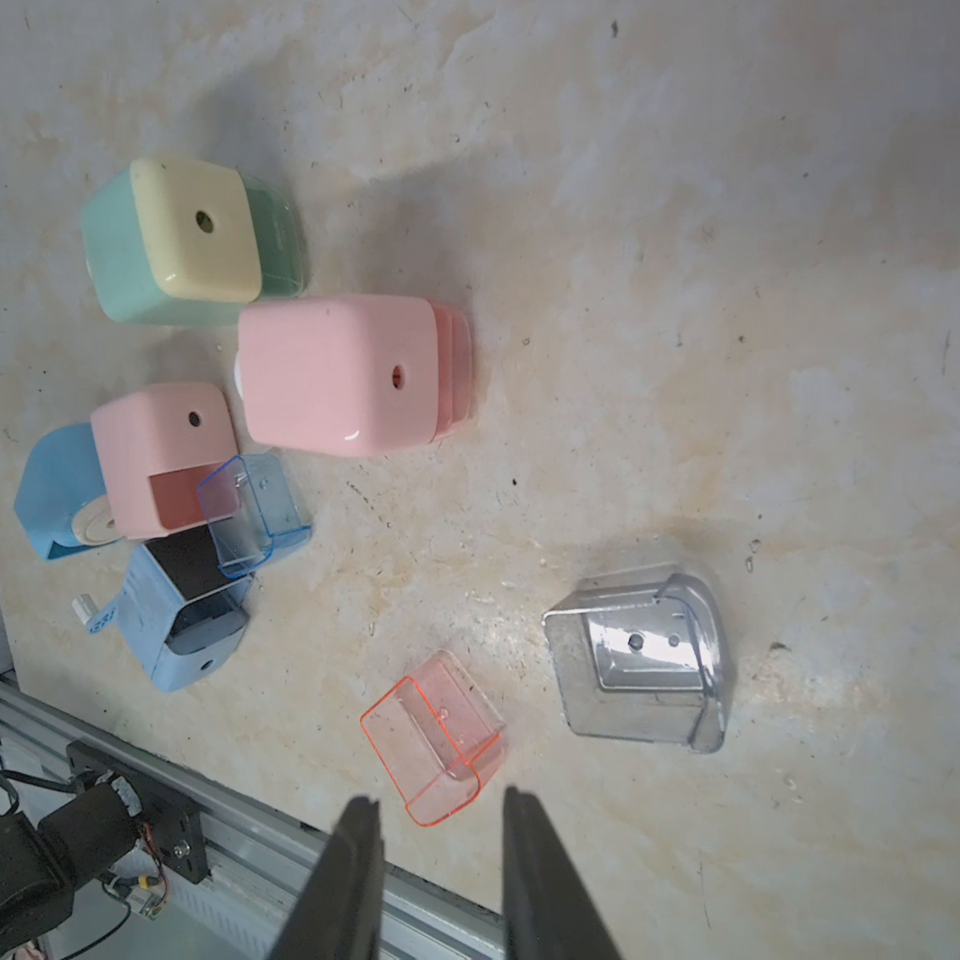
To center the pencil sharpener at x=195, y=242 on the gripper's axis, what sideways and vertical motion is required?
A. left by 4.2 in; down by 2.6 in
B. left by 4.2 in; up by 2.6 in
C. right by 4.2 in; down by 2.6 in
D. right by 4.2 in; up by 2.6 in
B. left by 4.2 in; up by 2.6 in
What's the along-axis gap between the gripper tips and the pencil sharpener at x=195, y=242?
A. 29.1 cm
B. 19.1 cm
B. 19.1 cm
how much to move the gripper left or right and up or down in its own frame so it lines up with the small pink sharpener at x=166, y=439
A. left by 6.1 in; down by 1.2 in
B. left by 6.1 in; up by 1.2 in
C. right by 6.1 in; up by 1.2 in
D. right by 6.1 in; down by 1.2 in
A. left by 6.1 in; down by 1.2 in
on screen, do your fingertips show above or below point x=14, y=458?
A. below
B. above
A. below
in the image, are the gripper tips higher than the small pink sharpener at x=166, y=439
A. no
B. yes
A. no
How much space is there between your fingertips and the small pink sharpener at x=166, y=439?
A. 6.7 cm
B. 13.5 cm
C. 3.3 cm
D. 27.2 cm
D. 27.2 cm
